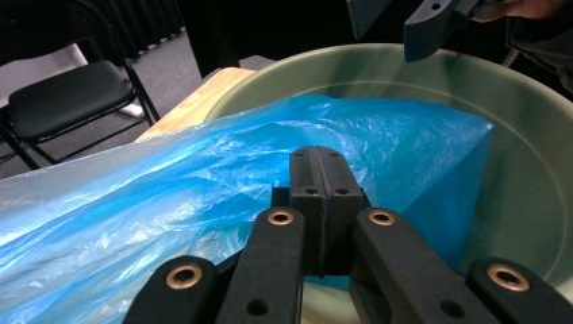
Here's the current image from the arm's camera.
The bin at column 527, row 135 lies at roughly 189 mm from the camera.
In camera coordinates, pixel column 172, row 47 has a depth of 2314 mm.
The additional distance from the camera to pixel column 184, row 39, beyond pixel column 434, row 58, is 2180 mm.
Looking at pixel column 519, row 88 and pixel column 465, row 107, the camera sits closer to pixel column 519, row 88.
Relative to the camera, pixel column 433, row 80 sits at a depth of 233 mm.
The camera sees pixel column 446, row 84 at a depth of 228 mm.
